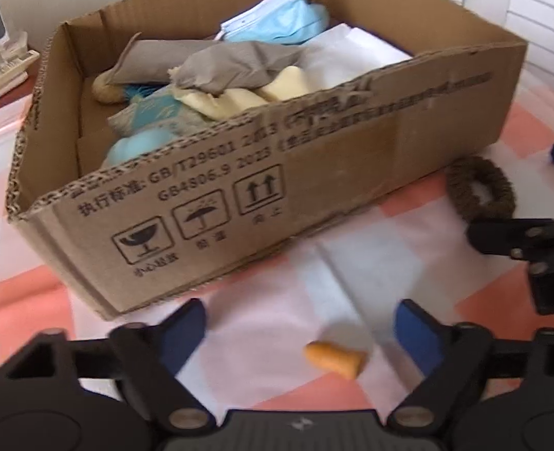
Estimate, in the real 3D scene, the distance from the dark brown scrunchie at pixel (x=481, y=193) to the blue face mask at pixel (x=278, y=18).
Approximately 19.2 centimetres.

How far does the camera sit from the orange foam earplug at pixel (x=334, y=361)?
Approximately 14.4 centimetres.

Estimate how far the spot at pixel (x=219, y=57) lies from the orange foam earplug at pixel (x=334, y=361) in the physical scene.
Approximately 17.3 centimetres.

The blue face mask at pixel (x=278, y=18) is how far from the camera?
Approximately 26.1 centimetres.

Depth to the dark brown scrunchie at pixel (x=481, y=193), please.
Approximately 19.5 centimetres.

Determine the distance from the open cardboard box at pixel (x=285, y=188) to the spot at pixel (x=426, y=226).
Approximately 8.3 centimetres.

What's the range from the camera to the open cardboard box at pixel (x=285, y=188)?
Approximately 15.5 centimetres.

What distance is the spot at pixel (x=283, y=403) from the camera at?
Approximately 14.1 centimetres.

